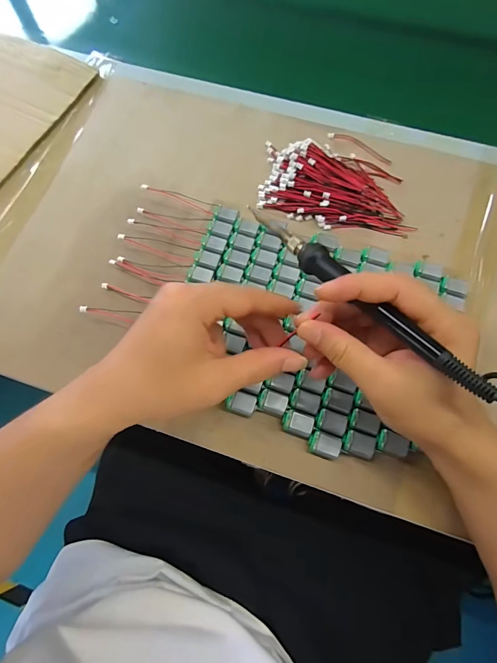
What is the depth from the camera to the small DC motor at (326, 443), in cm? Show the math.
Edges: (308, 440), (340, 451)
Real size across the view ≈ 3.0 cm
Size in pixels = √((340 - 308)² + (451 - 440)²) = 34 px
Focal length ≈ 360 px
Depth = focal length · real size / size in pixels = 360 · 3.0 / 34 = 31.8 cm
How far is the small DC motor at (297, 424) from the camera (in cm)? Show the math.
Edges: (281, 418), (313, 429)
Real size across the view ≈ 3.0 cm
Size in pixels = √((313 - 281)² + (429 - 418)²) = 34 px
Depth = focal length · real size / size in pixels = 360 · 3.0 / 34 = 31.8 cm
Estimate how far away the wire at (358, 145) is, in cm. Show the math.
Edges: (328, 133), (391, 162)
Real size across the view ≈ 8.3 cm
Size in pixels = √((391 - 328)² + (162 - 133)²) = 69 px
Depth = focal length · real size / size in pixels = 360 · 8.3 / 69 = 43.3 cm
